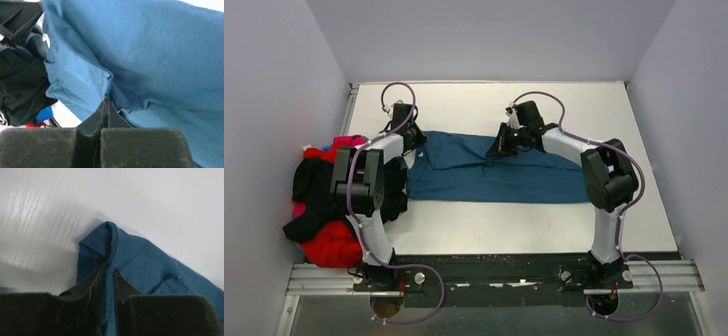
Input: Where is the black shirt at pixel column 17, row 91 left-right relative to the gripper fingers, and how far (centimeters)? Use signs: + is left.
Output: 23.1
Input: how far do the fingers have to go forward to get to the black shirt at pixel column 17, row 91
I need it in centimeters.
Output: 12.7
